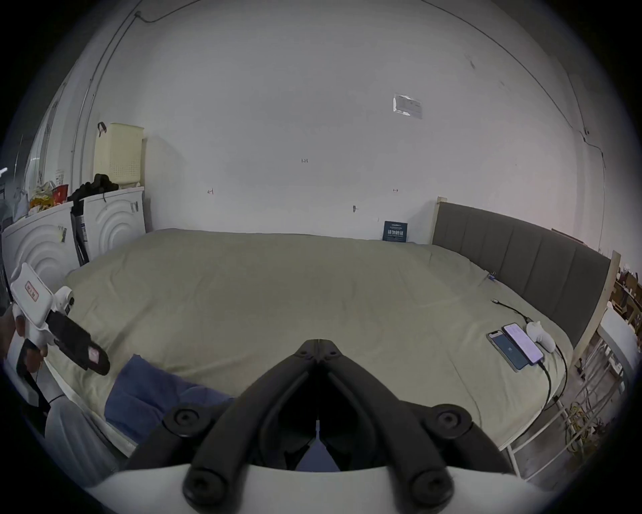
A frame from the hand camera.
(1) How far from the camera would you say the spot at <256, 213> is? No need to be exact.
Solution: About 1183 mm
(2) How much distance separates the camera from the spot at <433, 129>? No need to be exact.
Solution: About 997 mm
(3) Estimate the camera's range to the spot at <425, 290>. No need to be exact.
Solution: About 550 mm
(4) Camera distance of the spot at <256, 182>? No need to be exact.
Solution: About 1115 mm
(5) Between the spot at <471, 183> and the spot at <425, 290>, what's the distance? No need to be exact.
Solution: About 1237 mm
(6) How far away from the viewer does the spot at <226, 141> sit? No need to be exact.
Solution: About 1007 mm
(7) Quick sanity check: the spot at <433, 178> more than 600 mm out from the camera?
Solution: Yep
